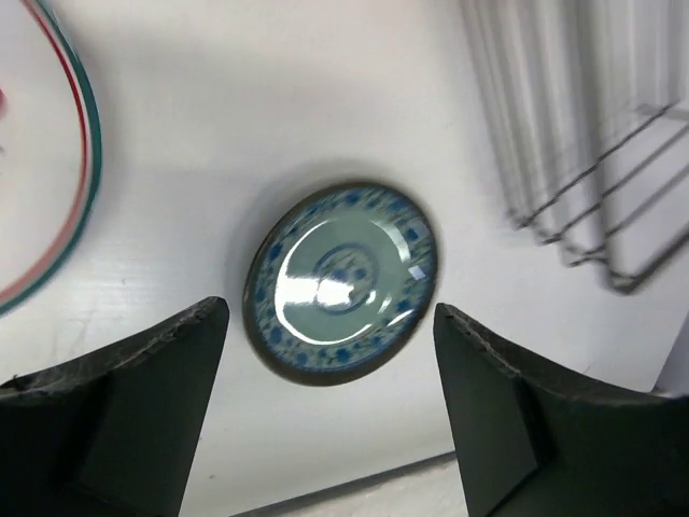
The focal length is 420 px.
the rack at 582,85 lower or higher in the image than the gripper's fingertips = higher
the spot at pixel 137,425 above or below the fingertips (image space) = below
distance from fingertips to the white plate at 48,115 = 143 mm
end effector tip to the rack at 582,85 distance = 322 mm
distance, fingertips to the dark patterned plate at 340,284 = 148 mm
